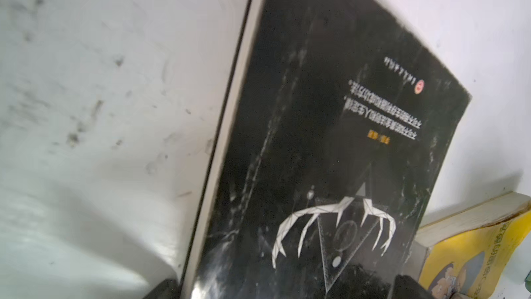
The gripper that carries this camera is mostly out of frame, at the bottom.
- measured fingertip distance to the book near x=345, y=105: 0.078 metres
